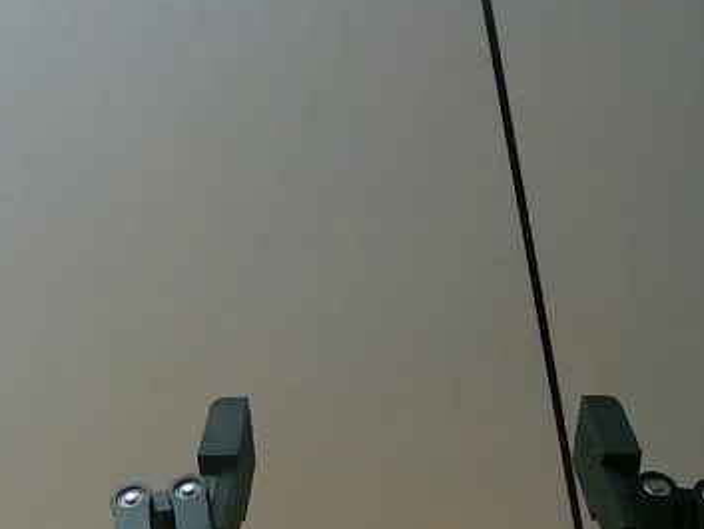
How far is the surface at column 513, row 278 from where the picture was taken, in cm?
About 35.7 cm.
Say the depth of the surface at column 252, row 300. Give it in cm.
About 36.9 cm.
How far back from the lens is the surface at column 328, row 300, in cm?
About 36.6 cm.
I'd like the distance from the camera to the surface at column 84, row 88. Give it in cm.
About 36.1 cm.
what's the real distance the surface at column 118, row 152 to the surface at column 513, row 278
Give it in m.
About 0.191 m.
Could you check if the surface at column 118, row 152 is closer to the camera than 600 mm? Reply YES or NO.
YES.
